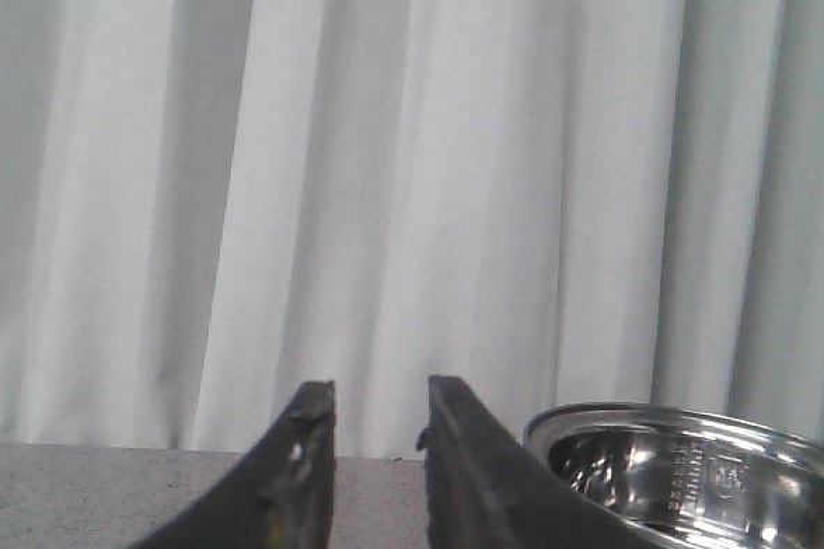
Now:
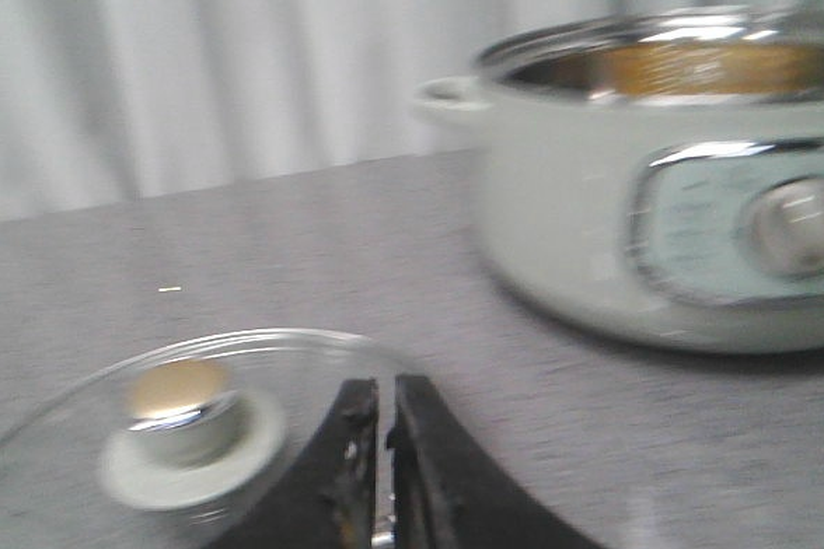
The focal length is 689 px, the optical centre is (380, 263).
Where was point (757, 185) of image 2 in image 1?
out of view
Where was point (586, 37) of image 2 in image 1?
[628, 418]
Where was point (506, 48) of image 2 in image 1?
[555, 415]
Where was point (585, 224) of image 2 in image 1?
out of view
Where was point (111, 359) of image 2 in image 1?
out of view
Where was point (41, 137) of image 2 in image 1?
[113, 377]
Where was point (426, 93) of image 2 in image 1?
hidden
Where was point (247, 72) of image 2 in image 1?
[312, 357]
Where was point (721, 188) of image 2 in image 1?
out of view
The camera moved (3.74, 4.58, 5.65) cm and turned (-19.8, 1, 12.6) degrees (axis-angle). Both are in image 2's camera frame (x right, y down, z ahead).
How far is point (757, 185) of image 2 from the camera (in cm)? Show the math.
Match in image 1: out of view, so can't triangulate
Depth by eye ≈ 27.9 cm
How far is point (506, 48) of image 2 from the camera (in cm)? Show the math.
Match in image 1: (555, 415)
Lens distortion: small
With the camera's turn undone = (555, 415) rotated by (19.8, -1, -12.6) degrees = (544, 136)
Shift in y = 136 - 48 = 88 px
Pixels from centre = 136 - 263 = -127 px
Depth = (focal length × move down - pixels from centre × move ahead) / shift = (689 × 4.58 - (-127) × 5.65) / 88 = (3155.62 - (-717.55)) / 88 = 3873.17 / 88 = 44.0 cm
